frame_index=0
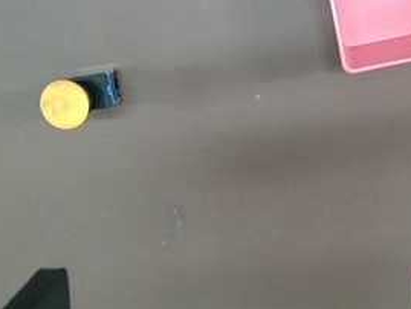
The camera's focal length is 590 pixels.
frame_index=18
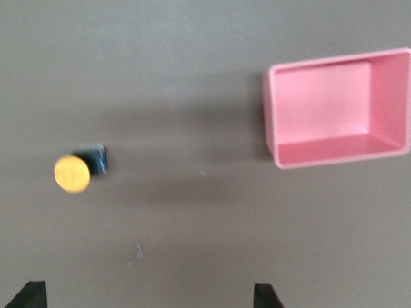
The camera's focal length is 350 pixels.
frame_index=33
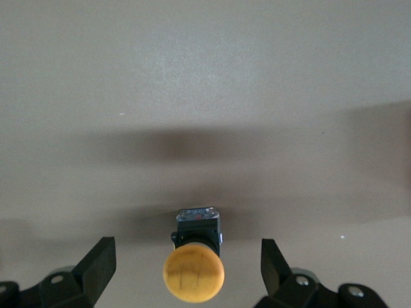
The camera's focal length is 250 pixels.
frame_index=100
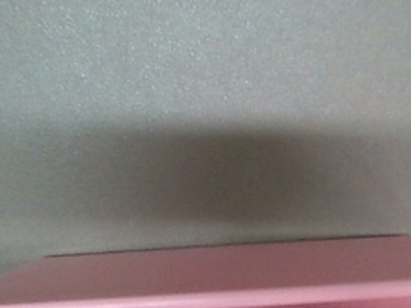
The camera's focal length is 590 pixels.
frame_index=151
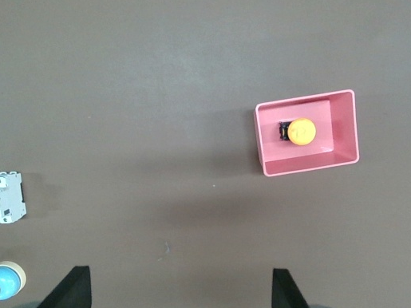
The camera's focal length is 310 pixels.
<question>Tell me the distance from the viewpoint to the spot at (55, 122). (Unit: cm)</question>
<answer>51.4</answer>
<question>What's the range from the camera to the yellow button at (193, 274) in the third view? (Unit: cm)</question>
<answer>15.0</answer>
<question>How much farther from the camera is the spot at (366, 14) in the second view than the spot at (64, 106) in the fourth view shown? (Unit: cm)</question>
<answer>24.1</answer>
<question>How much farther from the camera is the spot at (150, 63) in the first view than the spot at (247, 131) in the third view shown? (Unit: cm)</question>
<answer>31.5</answer>
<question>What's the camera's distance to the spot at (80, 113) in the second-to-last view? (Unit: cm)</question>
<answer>18.3</answer>
